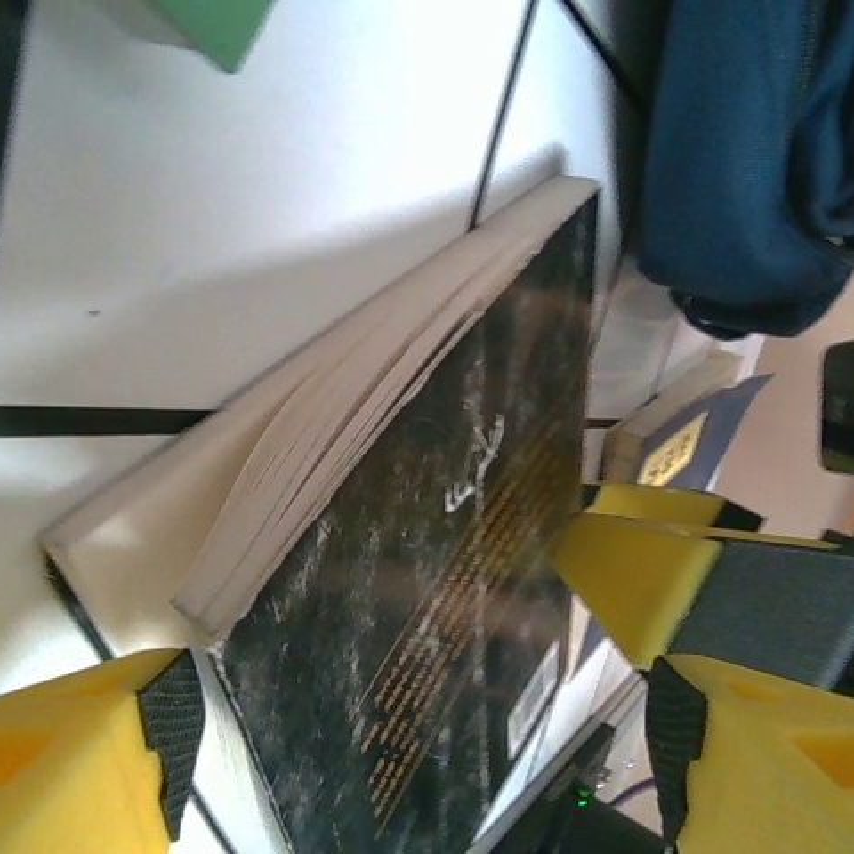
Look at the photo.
Query: For the navy-blue fabric backpack seen at <790, 116> to come early in a sideways sweep across the picture, which side should the sweep start on, left or right?
A: left B: right
Result: B
Query: In a per-half count of items, which half's total, right or left, does the navy-blue fabric backpack seen at <790, 116> add to?
A: left B: right
Result: B
